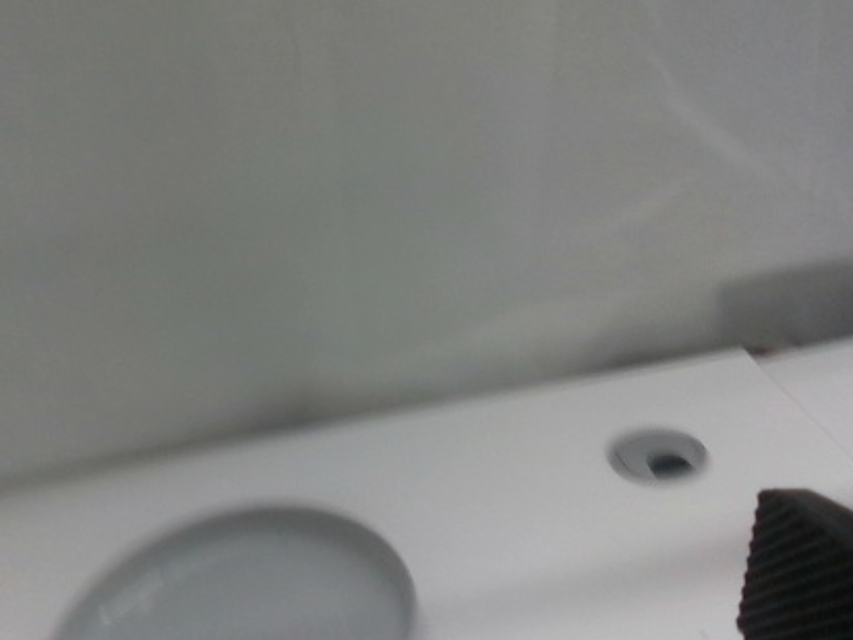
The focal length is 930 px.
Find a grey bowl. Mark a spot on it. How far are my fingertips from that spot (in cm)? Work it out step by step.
Where the fingertips would meet: at (383, 560), depth ≈ 11.9 cm
Grey bowl: at (239, 603), depth ≈ 49.3 cm
Forward = object depth − fingertip depth = 49.3 − 11.9 = 37.4 cm
Right of the fingertips ≈ -5.5 cm
Down from the fingertips ≈ 12.2 cm
Total distance = √(forward² + right² + down²) = √(37.4² + (-5.5)² + 12.2²) = 39.7 cm
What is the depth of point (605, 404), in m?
0.629
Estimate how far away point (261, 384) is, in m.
0.655
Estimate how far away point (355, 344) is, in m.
0.655
